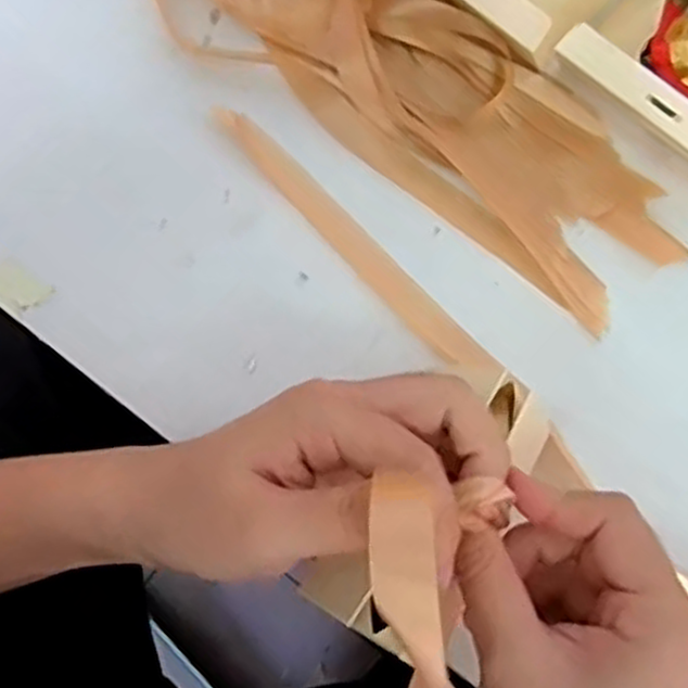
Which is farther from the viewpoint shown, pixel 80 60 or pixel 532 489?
pixel 80 60

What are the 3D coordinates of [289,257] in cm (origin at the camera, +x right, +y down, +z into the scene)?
(-3.0, -4.8, 44.6)

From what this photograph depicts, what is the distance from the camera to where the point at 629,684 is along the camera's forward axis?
0.947 ft

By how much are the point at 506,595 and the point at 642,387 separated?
177 mm

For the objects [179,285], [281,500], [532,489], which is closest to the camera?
[281,500]

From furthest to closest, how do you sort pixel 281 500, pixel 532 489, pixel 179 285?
pixel 179 285, pixel 532 489, pixel 281 500

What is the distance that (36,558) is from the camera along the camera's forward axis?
13.80 inches

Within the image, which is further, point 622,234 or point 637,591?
point 622,234

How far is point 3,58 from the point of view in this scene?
46.2 cm

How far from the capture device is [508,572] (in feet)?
1.041

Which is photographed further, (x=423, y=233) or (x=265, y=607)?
(x=265, y=607)

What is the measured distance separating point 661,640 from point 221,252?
279 mm

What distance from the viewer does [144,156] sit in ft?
1.487

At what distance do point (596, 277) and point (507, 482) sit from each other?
0.570 feet

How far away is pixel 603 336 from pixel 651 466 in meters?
0.071

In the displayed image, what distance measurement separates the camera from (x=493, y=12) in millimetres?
423

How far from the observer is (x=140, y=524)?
1.041 feet

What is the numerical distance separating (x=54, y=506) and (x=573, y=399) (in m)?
0.266

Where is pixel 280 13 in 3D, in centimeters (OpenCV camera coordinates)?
(-3.8, -19.8, 47.3)

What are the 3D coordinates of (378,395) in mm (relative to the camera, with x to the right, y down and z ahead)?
(14, 20, 328)

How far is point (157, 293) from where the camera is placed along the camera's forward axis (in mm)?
439

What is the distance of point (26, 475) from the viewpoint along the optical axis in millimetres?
351

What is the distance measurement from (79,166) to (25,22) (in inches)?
3.96
